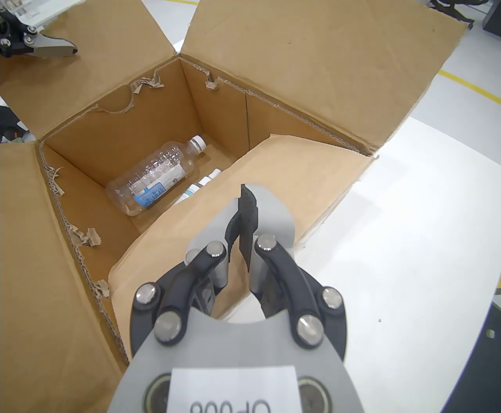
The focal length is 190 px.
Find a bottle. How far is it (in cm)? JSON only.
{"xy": [143, 184], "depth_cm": 30.3}
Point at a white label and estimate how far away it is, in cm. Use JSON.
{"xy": [260, 389], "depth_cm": 4.4}
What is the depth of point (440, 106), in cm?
39.7
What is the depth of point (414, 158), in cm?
32.4
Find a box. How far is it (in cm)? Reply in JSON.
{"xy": [336, 73], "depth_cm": 16.2}
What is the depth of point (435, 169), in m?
0.310
